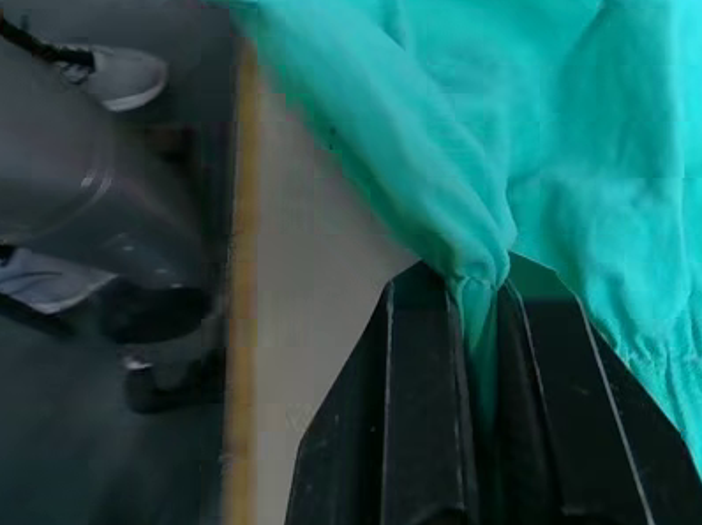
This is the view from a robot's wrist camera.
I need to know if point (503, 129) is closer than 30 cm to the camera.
Yes
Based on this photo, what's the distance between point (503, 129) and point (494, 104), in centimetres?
~0.5 cm
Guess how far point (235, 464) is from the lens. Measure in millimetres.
~145 mm
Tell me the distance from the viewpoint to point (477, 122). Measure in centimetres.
~11.1 cm
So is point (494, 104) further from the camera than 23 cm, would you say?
No
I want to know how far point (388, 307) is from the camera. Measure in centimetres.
~7.6 cm
